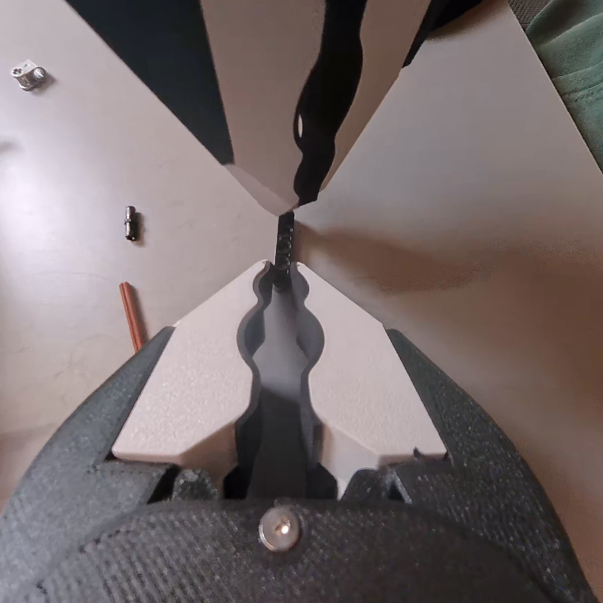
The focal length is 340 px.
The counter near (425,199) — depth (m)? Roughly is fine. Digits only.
0.17
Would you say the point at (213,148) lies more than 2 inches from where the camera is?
yes
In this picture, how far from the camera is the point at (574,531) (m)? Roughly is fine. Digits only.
0.14
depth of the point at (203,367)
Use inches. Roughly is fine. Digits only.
3
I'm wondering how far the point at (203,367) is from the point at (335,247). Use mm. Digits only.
99
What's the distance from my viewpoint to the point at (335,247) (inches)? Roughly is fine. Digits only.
6
